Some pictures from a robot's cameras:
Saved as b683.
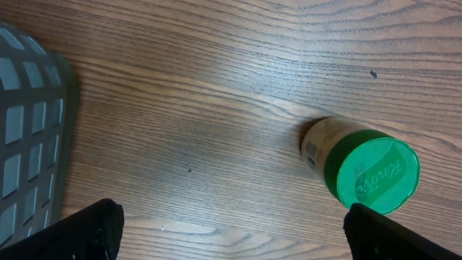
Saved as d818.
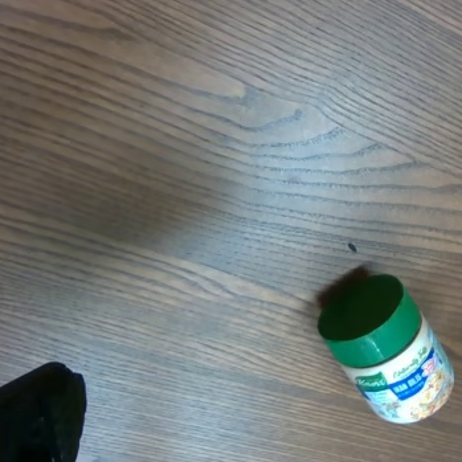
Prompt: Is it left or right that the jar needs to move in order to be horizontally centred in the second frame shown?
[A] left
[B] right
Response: A

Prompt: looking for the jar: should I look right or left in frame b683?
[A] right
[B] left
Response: A

